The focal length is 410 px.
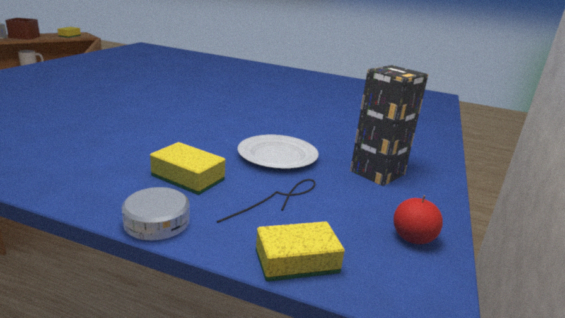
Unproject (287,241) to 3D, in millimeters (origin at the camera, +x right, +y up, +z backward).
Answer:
(6, -98, -486)

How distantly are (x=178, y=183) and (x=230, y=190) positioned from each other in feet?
0.27

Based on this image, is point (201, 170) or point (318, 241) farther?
point (201, 170)

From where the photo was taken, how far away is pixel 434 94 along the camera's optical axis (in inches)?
51.96

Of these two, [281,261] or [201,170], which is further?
[201,170]

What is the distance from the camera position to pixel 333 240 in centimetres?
49.7

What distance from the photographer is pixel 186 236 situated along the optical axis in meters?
0.54

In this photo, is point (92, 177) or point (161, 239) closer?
point (161, 239)

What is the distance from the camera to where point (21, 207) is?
56.7 centimetres

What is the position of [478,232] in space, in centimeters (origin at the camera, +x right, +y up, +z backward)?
(106.6, -39.9, -224.2)

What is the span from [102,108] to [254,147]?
0.40 metres

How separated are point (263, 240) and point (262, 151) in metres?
0.33

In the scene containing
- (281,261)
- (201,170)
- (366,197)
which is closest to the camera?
(281,261)

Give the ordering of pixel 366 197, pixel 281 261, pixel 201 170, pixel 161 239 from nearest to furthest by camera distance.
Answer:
1. pixel 281 261
2. pixel 161 239
3. pixel 201 170
4. pixel 366 197

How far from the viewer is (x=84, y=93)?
1.03m

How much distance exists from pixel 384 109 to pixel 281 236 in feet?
0.98

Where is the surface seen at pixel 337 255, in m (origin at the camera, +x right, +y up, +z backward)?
(0.064, -0.112, -0.483)

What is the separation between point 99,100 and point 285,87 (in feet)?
1.70

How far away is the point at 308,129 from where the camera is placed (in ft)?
3.06

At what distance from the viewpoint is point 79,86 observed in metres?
1.08

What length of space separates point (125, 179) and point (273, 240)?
0.989 ft

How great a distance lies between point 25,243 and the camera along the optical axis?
183.9cm

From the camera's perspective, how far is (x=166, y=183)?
659 millimetres
